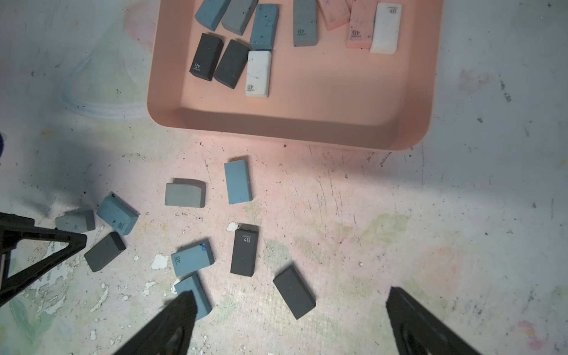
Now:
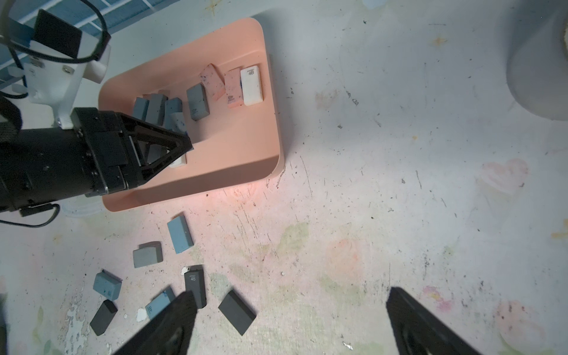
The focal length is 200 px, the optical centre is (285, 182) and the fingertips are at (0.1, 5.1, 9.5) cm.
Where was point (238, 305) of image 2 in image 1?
[300, 285]
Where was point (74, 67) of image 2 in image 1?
out of view
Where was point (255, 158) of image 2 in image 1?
[361, 122]
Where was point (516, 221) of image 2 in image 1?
out of view
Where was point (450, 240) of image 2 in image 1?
[563, 282]
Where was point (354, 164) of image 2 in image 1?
[484, 169]
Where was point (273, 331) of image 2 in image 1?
[332, 322]
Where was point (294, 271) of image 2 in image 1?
[376, 265]
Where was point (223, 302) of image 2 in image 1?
[280, 276]
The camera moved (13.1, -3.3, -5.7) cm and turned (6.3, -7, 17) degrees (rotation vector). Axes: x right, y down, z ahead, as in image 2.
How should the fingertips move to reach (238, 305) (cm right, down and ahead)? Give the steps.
Match in image 1: (300, 285)
Lens distortion: small
With the camera's turn undone = (300, 285) rotated by (-6.3, 7, -17) degrees = (362, 304)
Parallax in x = 362 - 238 = 124 px
Pixels from centre = 362 - 285 = 77 px
Depth = (focal length × move right - pixels from centre × move ahead) / parallax = (200 × 13.1 - 77 × (-5.7)) / 124 = (2620 - (-438.9)) / 124 = 3058.9 / 124 = 24.7 cm
Right of the camera ≈ -5.8 cm
Down from the camera ≈ 14.2 cm
Offset = (right, down, depth) - fingertips = (-5.8, 14.2, 24.7) - (0.1, 5.1, 9.5) = (-5.9, 9.1, 15.2) cm
Between the fingers? no
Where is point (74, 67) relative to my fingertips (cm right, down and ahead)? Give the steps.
Match in image 1: out of view, so can't triangulate
Estimated depth ≈ 18.6 cm
Right of the camera ≈ -19.7 cm
Down from the camera ≈ -10.0 cm
Offset = (right, down, depth) - fingertips = (-19.7, -10.0, 18.6) - (0.1, 5.1, 9.5) = (-19.8, -15.1, 9.1) cm
Between the fingers? no
